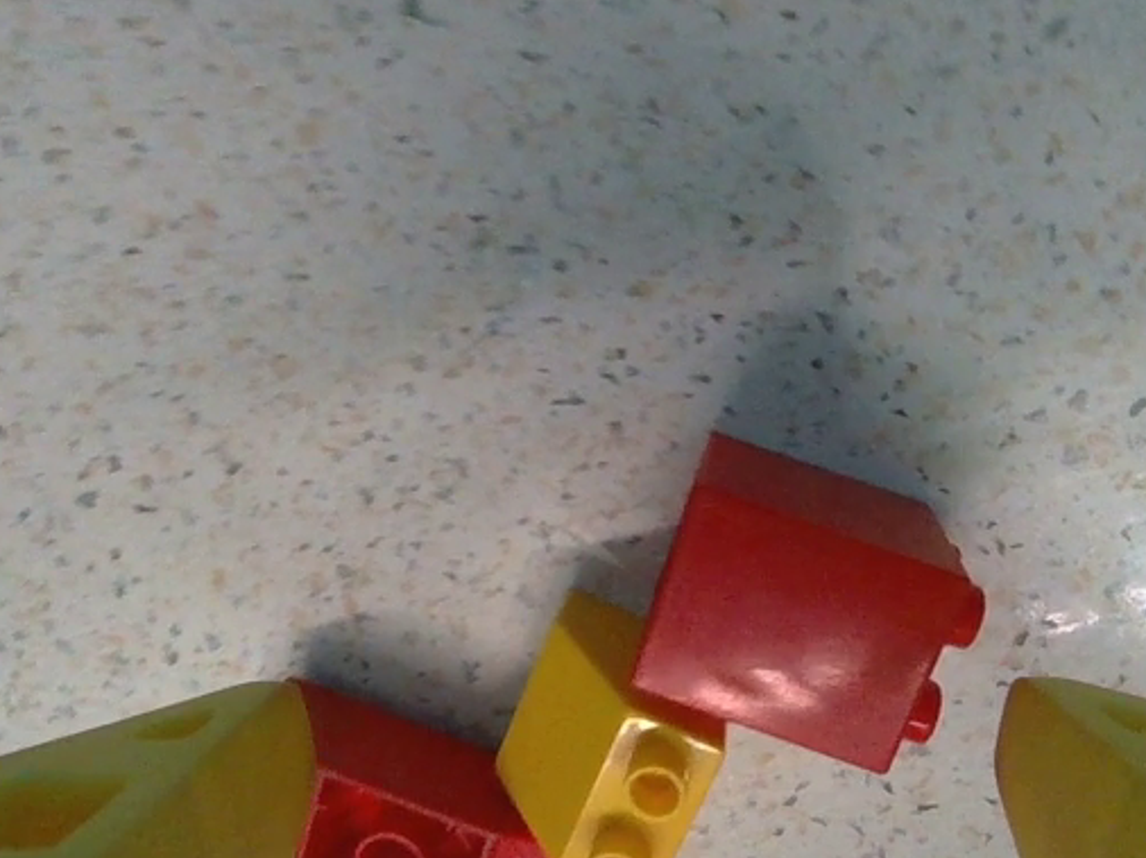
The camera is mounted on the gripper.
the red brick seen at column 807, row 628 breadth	3.9 cm
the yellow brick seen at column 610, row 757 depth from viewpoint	13.1 cm
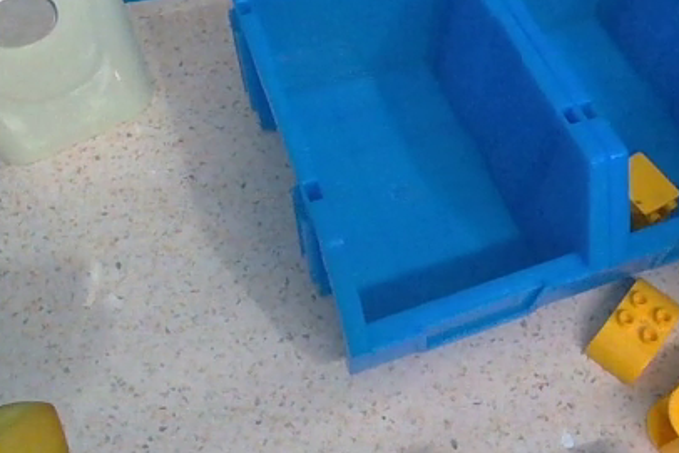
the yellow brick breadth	3.3 cm
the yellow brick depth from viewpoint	38.0 cm
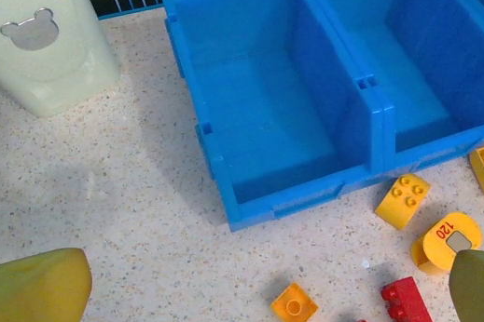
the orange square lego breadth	3.2 cm
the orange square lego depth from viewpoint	32.1 cm
